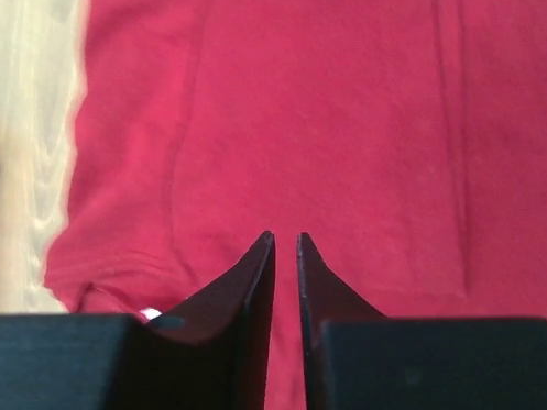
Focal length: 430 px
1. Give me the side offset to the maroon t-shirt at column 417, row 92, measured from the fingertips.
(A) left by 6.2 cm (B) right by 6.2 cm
B
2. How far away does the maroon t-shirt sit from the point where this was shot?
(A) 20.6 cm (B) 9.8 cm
A
